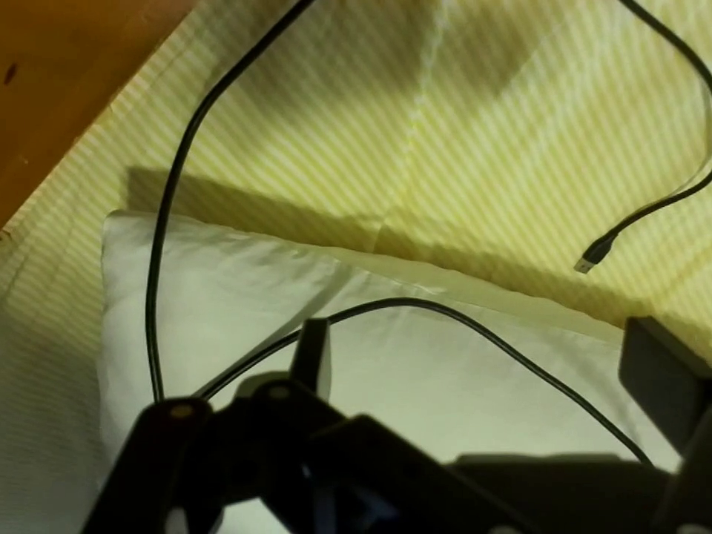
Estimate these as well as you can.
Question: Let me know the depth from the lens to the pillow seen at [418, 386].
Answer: The depth is 31.7 cm.

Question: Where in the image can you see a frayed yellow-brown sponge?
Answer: I don't see a frayed yellow-brown sponge.

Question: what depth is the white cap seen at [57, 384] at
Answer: There isn't a white cap in this view.

